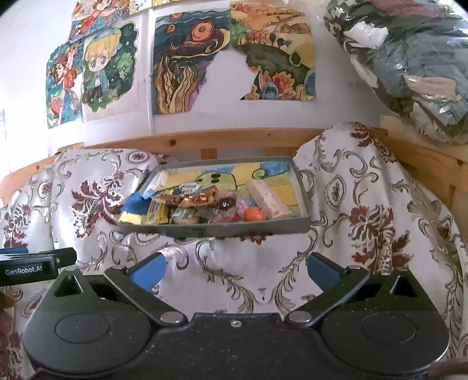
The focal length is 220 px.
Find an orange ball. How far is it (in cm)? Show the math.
Pixel: (254, 214)
Opposite edges: (244, 213), (264, 213)
Size in the image = 264 - 244 = 20 px
Physical size ≈ 3.3 cm
Distance = focal length · physical size / size in the image = 220 · 3.3 / 20 = 36.3 cm
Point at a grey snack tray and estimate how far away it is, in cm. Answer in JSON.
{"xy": [296, 224], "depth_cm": 33.8}
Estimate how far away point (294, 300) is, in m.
0.273
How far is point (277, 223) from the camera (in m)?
0.336
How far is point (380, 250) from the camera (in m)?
0.237
